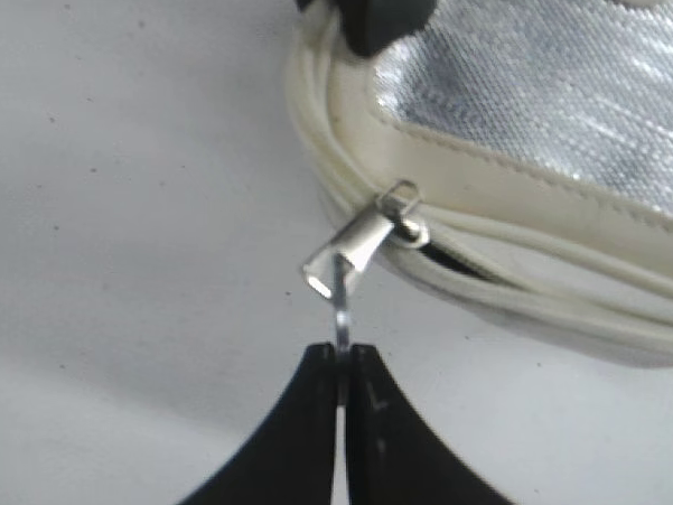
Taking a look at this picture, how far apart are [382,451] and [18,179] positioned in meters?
0.241

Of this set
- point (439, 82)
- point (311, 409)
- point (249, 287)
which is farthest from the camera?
point (249, 287)

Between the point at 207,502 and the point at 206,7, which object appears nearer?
the point at 207,502

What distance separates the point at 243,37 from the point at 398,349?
0.523 feet

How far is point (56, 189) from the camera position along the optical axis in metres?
0.253

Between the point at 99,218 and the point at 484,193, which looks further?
the point at 99,218

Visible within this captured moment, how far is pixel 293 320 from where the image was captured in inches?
9.75

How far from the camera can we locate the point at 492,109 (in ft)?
0.357

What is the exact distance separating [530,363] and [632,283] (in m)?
0.149

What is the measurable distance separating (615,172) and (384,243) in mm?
46

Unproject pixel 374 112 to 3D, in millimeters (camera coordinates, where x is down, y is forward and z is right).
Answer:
(-28, 110, 8)

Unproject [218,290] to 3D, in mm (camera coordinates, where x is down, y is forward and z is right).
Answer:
(17, 249, -53)

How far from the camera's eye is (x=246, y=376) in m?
0.247

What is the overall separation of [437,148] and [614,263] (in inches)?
1.55

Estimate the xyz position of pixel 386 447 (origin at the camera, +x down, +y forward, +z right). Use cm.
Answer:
(2.8, 8.0, 0.7)

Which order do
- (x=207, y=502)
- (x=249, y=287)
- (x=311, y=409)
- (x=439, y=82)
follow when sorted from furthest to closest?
(x=249, y=287)
(x=439, y=82)
(x=311, y=409)
(x=207, y=502)

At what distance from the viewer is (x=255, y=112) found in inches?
9.91

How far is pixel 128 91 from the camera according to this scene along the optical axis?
0.832ft

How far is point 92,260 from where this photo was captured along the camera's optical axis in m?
0.251

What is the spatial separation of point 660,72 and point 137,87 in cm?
21.7

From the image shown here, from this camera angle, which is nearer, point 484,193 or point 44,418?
point 484,193

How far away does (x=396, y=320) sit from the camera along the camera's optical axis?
0.807ft

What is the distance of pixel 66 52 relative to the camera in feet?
0.837
